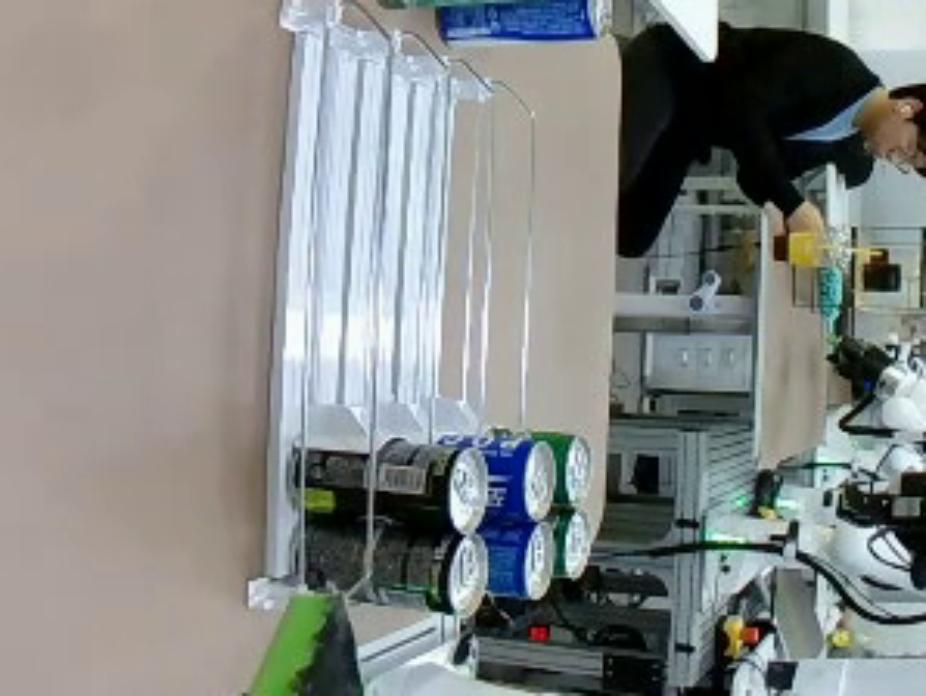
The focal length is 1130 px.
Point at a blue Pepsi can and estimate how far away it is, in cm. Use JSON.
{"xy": [517, 458], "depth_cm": 70.6}
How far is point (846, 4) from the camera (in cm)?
392.6
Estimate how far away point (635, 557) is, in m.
2.708
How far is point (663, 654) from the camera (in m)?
2.777
